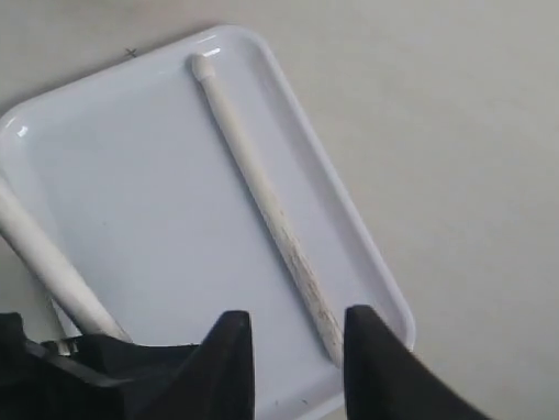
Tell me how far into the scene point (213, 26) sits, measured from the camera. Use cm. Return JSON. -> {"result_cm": 39.4}
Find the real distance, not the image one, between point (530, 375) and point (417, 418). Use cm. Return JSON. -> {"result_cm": 33.0}
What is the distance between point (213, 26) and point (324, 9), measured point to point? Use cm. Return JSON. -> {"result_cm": 8.5}
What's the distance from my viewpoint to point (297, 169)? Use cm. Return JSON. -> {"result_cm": 37.6}
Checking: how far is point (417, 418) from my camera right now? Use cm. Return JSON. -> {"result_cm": 7.5}
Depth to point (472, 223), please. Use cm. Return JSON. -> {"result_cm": 37.9}
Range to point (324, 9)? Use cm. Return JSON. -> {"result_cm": 40.6}
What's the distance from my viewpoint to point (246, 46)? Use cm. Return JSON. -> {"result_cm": 38.8}
